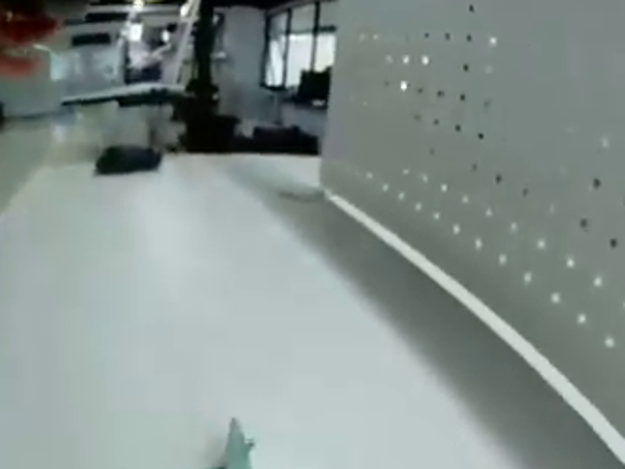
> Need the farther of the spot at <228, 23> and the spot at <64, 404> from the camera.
The spot at <228, 23>.
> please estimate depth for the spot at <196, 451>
139 millimeters.
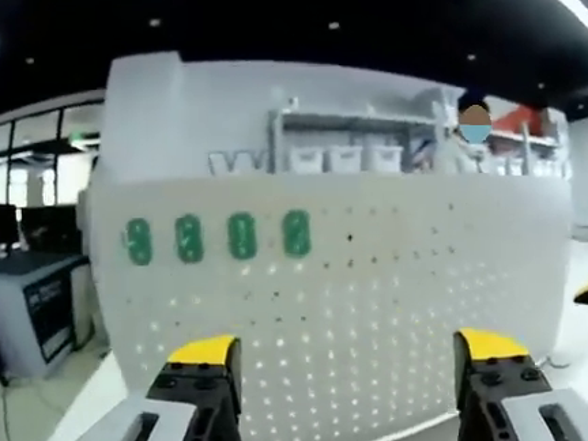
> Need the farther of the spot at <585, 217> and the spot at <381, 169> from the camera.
The spot at <585, 217>.
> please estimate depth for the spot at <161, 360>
261 millimeters.
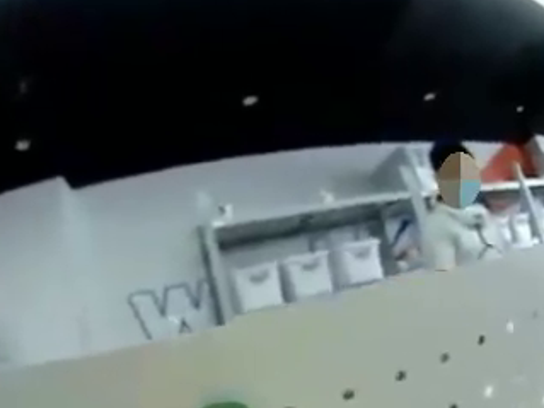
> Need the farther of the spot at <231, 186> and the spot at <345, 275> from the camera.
The spot at <231, 186>.
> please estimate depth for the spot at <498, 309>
158 millimeters.
